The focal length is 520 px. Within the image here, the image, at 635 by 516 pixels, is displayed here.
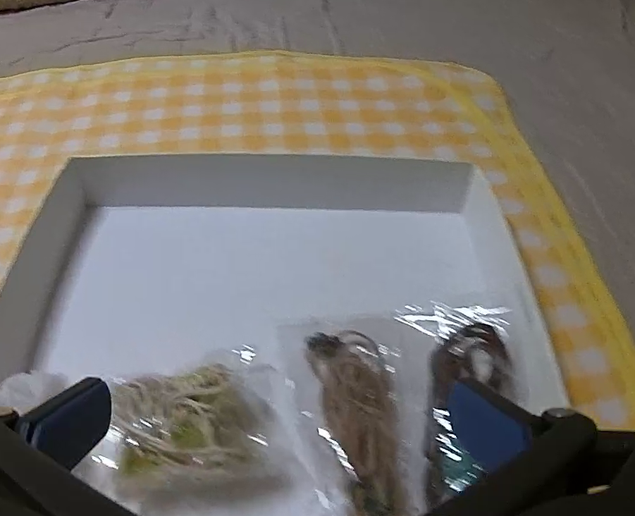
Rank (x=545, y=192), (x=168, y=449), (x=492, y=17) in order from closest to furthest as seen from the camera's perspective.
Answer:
(x=168, y=449)
(x=545, y=192)
(x=492, y=17)

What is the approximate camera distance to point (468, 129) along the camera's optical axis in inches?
19.50

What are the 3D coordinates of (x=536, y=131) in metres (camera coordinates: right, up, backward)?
(0.229, 0.130, -0.502)

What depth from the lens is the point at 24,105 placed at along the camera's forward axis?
501 millimetres

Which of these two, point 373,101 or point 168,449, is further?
point 373,101

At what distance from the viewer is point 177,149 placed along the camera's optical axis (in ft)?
1.48

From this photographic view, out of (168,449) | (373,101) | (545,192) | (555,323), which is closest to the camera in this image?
(168,449)

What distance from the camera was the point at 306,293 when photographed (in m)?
0.35

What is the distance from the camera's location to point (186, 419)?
24.6cm

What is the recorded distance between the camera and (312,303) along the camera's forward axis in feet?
1.12

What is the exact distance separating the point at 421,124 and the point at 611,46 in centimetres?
44.0

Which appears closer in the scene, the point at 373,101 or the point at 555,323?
the point at 555,323

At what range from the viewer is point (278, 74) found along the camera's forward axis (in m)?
0.54

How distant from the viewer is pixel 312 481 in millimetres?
258

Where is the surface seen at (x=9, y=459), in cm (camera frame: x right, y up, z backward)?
(-4.5, -3.0, -6.4)

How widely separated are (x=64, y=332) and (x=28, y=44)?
0.53 metres

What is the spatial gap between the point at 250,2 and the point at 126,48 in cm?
21.0

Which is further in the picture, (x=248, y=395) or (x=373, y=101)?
(x=373, y=101)

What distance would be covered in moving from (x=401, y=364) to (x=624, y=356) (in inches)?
6.52

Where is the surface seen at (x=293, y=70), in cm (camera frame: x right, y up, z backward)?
(-2.5, 20.5, -54.7)

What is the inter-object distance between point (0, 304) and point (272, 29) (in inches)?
19.82

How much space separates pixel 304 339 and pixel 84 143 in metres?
0.30

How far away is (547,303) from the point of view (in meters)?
0.35
